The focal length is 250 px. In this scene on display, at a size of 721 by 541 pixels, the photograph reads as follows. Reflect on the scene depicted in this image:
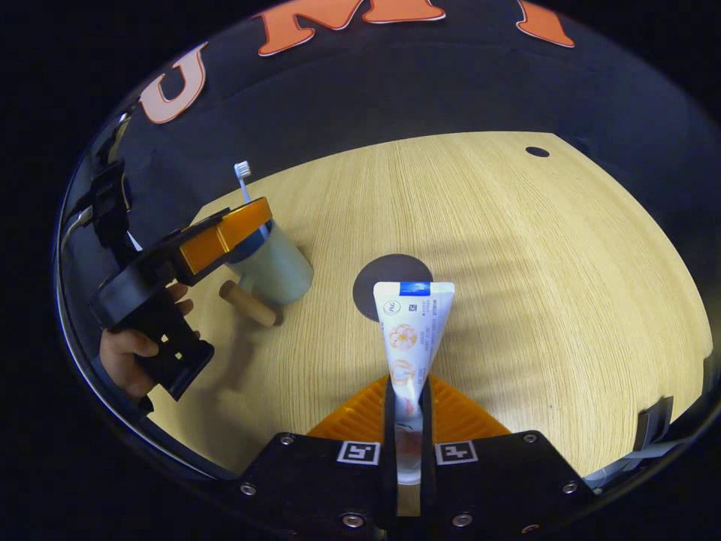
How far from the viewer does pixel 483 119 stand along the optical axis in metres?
0.38

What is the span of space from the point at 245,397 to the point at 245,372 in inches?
1.33

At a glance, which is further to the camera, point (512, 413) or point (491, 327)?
point (491, 327)

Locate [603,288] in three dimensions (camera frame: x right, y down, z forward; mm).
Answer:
(243, 12, 159)

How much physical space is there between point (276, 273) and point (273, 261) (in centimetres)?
1.6

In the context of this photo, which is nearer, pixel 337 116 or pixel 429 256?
pixel 429 256

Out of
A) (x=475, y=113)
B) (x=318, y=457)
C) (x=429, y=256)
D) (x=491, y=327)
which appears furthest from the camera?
(x=475, y=113)

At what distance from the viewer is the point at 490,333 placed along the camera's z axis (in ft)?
0.60

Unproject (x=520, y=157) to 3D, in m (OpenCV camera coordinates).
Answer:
(0.265, -0.238, 0.326)

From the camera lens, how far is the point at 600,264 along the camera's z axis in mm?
174

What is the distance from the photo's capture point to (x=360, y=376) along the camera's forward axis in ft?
0.66

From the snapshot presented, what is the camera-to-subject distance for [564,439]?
9.8cm

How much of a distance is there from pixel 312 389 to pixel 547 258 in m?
0.28

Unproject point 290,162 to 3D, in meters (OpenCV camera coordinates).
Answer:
(-0.179, -0.299, 0.537)

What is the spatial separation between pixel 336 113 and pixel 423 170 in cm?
23.9

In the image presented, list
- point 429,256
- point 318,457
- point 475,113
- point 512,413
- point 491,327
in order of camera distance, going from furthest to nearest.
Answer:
1. point 475,113
2. point 429,256
3. point 491,327
4. point 512,413
5. point 318,457

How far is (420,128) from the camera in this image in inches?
17.23

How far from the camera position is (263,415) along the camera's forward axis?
7.99 inches

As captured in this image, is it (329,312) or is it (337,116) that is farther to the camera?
(337,116)

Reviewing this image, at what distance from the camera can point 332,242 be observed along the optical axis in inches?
12.63

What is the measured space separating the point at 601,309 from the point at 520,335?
98 mm

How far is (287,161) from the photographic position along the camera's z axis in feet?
1.75

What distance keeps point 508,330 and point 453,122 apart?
0.48 metres
